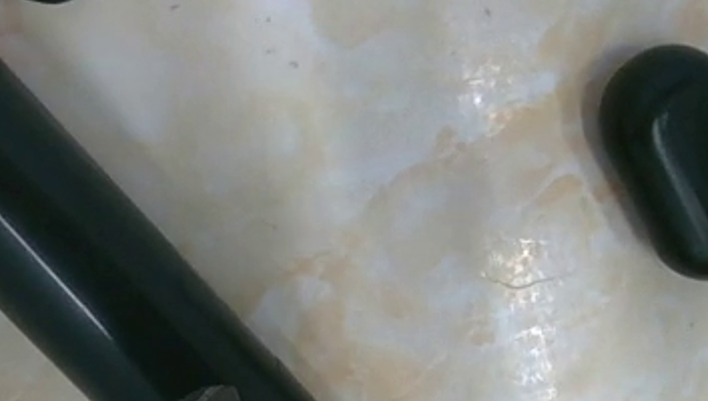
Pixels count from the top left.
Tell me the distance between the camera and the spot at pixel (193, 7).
The camera's distance to the spot at pixel (193, 7) comes out to 8 in.
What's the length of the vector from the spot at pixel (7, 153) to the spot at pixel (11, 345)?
The vector from the spot at pixel (7, 153) to the spot at pixel (11, 345) has a length of 2 in.
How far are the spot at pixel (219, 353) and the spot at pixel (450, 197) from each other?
The spot at pixel (219, 353) and the spot at pixel (450, 197) are 3 in apart.
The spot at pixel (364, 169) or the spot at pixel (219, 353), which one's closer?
The nearer to the camera, of the spot at pixel (219, 353) and the spot at pixel (364, 169), is the spot at pixel (219, 353).
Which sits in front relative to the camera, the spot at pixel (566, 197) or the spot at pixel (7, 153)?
Checking the spot at pixel (566, 197) against the spot at pixel (7, 153), the one with less depth is the spot at pixel (7, 153).
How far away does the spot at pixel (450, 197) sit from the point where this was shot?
The distance between the lens and the spot at pixel (450, 197) is 9 in.
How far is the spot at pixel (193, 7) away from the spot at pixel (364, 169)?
The 3D distance between the spot at pixel (193, 7) and the spot at pixel (364, 169) comes to 2 in.
